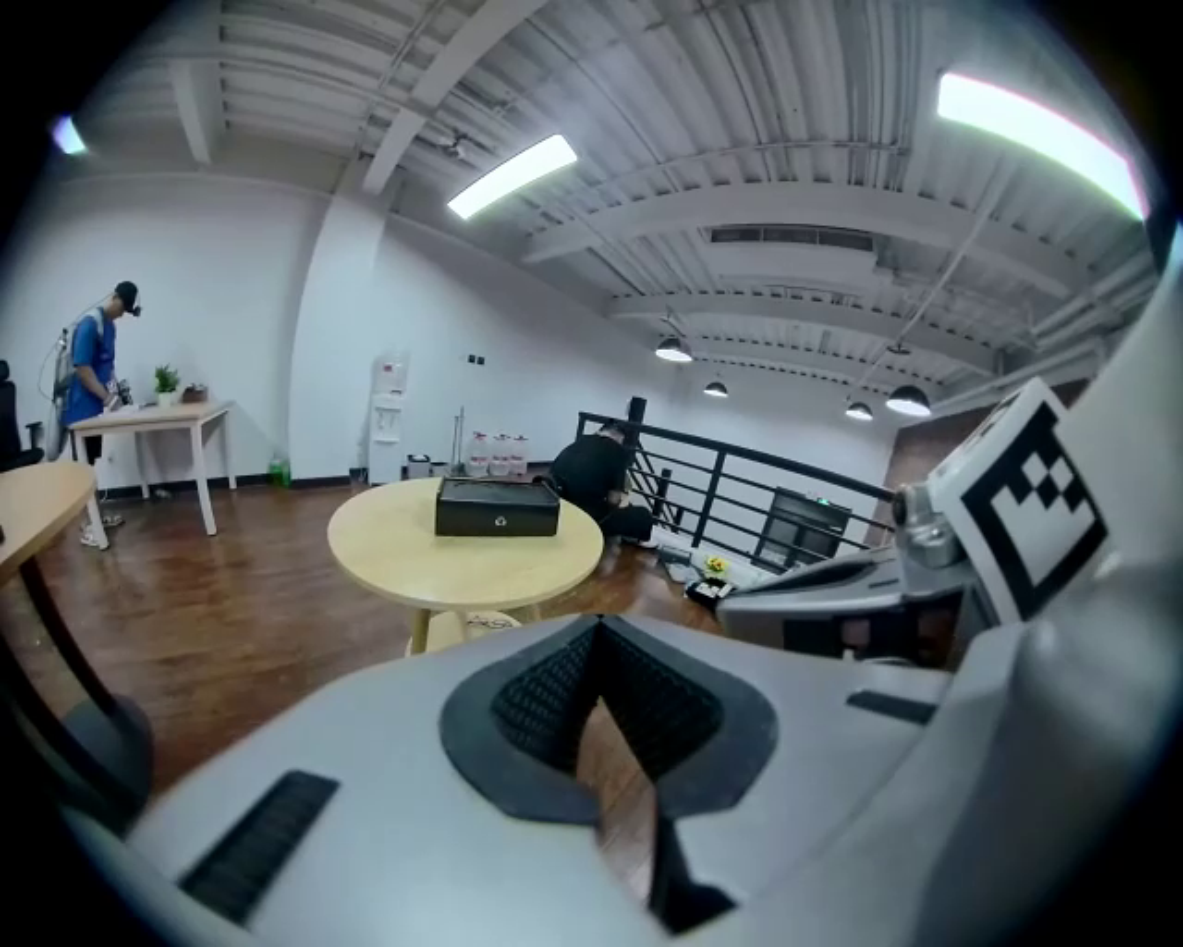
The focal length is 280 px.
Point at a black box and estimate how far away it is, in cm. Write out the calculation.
Position in the image: (496, 509)
Endpoints: (437, 506), (559, 509)
Size in pixels = √((559 − 437)² + (509 − 506)²) = 122 px
True size ≈ 23.4 cm
Distance from the camera = focal length × true size ÷ size in pixels = 280 × 23.4 ÷ 122 = 53.7 cm
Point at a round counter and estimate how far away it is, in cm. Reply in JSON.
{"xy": [398, 550], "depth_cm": 40.5}
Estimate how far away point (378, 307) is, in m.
1.97
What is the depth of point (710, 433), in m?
5.85
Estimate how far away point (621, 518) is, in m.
1.76
